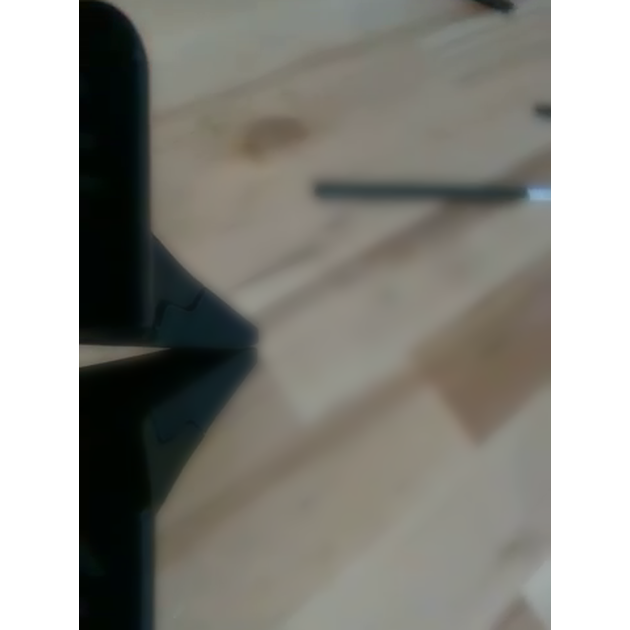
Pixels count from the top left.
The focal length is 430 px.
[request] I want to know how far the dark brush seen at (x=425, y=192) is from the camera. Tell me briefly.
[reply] About 0.192 metres from the camera.
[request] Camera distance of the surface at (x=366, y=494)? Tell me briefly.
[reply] Somewhere near 0.143 metres.
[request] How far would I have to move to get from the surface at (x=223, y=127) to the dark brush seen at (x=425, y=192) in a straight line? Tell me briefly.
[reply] It's about 0.093 metres.
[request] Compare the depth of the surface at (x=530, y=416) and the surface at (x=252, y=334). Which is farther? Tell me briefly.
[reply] The farther one is the surface at (x=530, y=416).
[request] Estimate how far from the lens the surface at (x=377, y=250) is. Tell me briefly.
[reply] I'd estimate 0.176 metres.
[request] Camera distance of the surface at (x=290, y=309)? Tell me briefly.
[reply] The depth is 0.159 metres.
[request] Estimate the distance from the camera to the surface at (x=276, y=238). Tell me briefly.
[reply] Estimated at 0.167 metres.
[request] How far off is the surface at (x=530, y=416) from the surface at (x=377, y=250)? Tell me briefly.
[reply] That's roughly 0.091 metres.
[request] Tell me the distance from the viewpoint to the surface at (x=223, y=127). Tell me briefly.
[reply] Depth: 0.178 metres.
